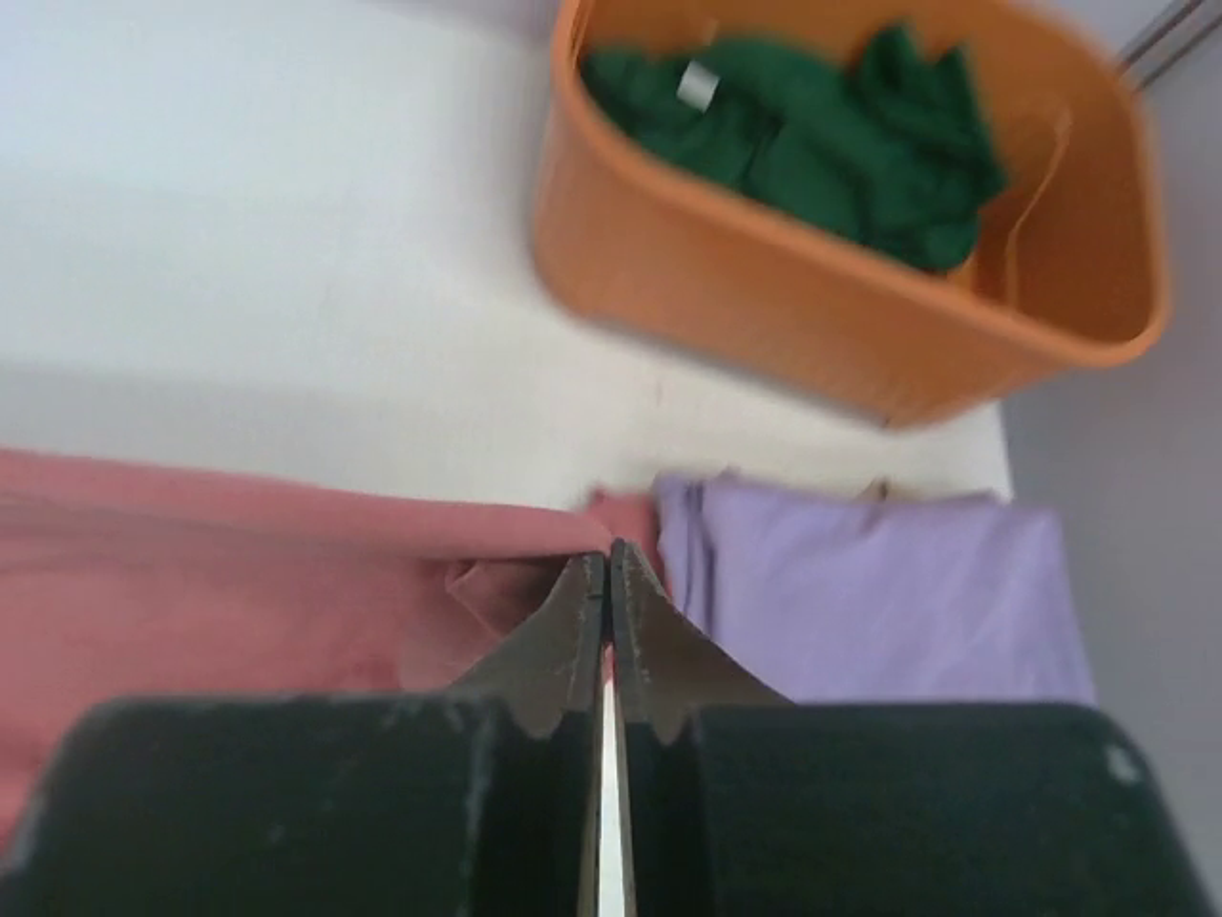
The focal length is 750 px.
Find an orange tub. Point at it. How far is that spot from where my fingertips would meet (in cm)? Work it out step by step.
Where the fingertips would meet: at (606, 556), depth ≈ 14.9 cm
Orange tub: at (659, 253), depth ≈ 41.0 cm
Ahead = object depth - fingertip depth = 41.0 - 14.9 = 26.1 cm
Right of the fingertips ≈ 2.7 cm
Down from the fingertips ≈ -13.6 cm
Distance = √(ahead² + right² + down²) = √(26.1² + 2.7² + (-13.6)²) = 29.6 cm
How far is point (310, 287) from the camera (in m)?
0.456
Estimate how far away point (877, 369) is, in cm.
47.5
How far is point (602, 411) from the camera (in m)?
0.488
